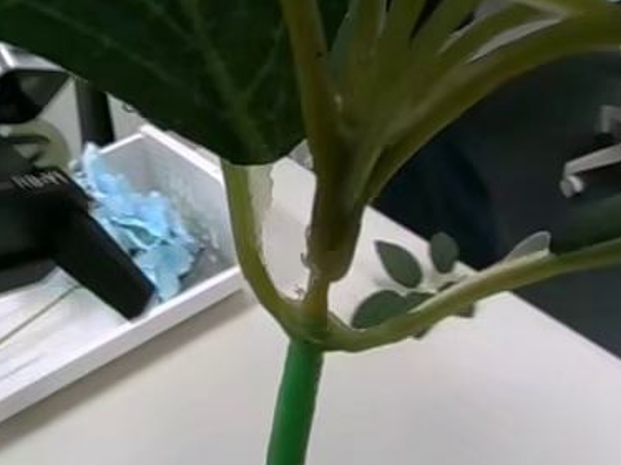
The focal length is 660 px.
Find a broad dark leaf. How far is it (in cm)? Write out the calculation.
Location: (399, 264)
Edges: (377, 241), (420, 283)
Span in pixels = sqrt((420 - 377)^2 + (283 - 241)^2) = 60 px
True span ≈ 5.8 cm
Depth = focal length * true span / span in pixels = 660 * 5.8 / 60 = 63.8 cm
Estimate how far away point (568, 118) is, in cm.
238.0
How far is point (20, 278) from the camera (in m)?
0.32
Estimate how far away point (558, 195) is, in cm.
198.8
